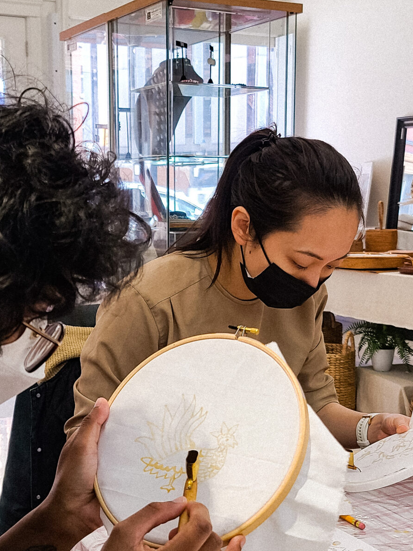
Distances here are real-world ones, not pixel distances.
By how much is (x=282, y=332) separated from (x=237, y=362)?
76 cm

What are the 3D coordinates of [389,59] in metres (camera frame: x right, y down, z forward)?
(1.17, -1.38, 5.22)

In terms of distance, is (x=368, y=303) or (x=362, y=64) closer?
(x=368, y=303)

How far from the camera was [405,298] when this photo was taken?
328 cm

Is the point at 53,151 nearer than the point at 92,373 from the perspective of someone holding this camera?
Yes

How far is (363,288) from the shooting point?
11.5ft

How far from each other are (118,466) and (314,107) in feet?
17.2

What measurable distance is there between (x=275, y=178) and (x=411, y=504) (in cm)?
71

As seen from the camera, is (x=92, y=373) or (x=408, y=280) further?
(x=408, y=280)

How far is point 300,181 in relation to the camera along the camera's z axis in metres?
1.67

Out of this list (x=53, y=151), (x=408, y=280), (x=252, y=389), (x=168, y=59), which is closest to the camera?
(x=53, y=151)

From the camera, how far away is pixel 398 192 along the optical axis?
5.08 meters

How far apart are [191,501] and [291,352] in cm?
96

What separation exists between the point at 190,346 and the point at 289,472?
0.83 feet

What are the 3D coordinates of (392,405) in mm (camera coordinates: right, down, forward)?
(792, 552, 3429)

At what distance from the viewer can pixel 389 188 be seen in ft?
17.0

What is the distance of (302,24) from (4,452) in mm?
3928

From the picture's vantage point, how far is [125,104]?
17.6 feet

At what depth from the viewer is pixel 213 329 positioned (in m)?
1.71

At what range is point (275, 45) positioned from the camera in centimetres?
534

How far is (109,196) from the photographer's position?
788 millimetres

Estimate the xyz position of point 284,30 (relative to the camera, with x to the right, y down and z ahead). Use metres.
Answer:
(0.50, -1.59, 5.28)

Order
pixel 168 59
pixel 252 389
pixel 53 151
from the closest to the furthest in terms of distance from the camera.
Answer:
1. pixel 53 151
2. pixel 252 389
3. pixel 168 59
